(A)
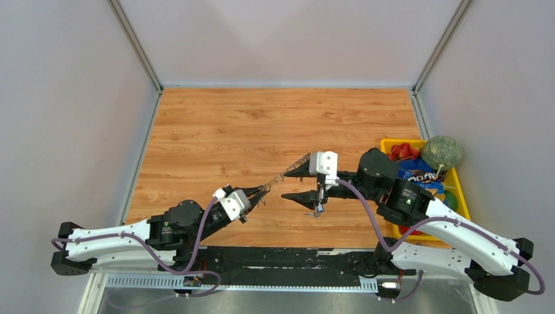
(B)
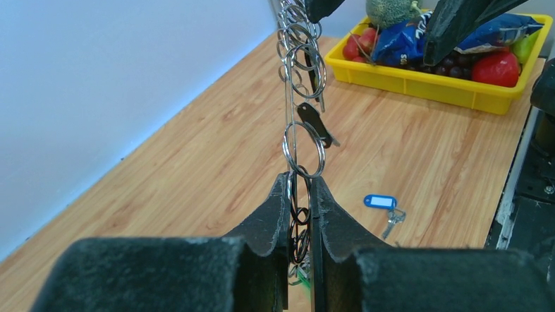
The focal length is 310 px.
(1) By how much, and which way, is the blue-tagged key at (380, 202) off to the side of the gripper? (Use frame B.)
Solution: Estimate: 4.5 inches right.
